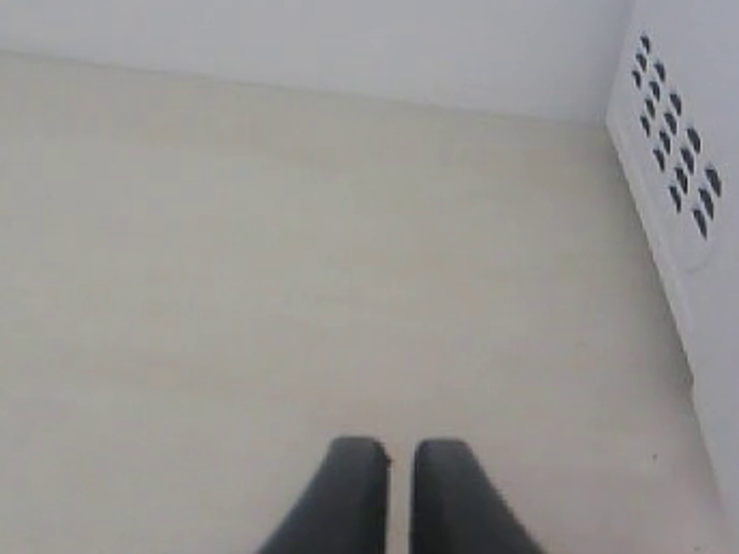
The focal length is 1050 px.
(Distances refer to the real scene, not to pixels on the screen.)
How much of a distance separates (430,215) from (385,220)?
0.083 feet

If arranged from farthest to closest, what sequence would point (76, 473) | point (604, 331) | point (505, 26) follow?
1. point (505, 26)
2. point (604, 331)
3. point (76, 473)

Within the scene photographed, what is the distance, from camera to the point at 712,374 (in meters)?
0.42

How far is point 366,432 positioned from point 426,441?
0.03 meters

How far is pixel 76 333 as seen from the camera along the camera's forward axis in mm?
449

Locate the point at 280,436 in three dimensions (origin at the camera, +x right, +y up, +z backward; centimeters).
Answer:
(-3.4, -6.1, -40.5)

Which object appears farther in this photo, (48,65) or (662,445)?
(48,65)

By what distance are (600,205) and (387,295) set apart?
15.7 centimetres

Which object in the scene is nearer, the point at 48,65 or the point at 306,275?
the point at 306,275

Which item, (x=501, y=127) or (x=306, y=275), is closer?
(x=306, y=275)

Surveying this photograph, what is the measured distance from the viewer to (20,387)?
0.42 metres

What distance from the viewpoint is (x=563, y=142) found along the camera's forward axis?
0.65 m

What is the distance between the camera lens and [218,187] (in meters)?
0.56

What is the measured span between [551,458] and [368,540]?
1.074 feet

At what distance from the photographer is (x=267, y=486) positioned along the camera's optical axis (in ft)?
1.26

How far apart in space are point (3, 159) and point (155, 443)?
0.24m

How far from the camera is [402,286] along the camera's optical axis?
1.637ft

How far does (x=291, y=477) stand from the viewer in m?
0.39

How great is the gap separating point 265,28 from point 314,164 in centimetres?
11.4

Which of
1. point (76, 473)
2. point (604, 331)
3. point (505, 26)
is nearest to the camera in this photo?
point (76, 473)

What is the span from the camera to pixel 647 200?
550 mm

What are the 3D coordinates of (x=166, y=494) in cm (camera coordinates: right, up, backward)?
(-7.1, -7.7, -37.7)

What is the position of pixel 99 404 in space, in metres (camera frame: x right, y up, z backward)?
(-0.103, -0.049, -0.413)
